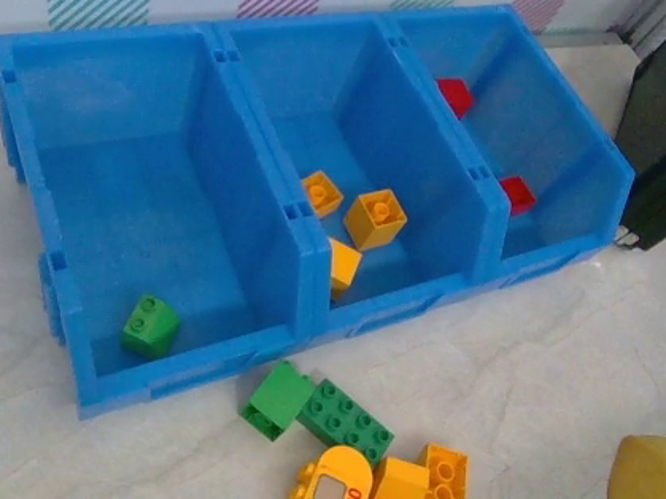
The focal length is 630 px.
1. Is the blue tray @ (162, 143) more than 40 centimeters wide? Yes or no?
No
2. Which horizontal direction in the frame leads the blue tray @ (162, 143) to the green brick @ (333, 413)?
Right
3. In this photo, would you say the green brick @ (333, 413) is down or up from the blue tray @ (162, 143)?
Down
